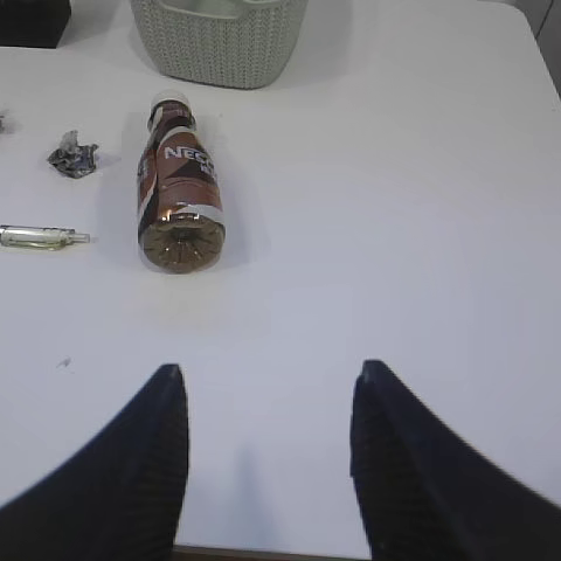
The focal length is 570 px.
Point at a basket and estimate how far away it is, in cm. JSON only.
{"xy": [230, 43], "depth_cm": 49.3}
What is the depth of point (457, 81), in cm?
57.0
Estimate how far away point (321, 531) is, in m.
0.31
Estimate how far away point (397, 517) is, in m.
0.09
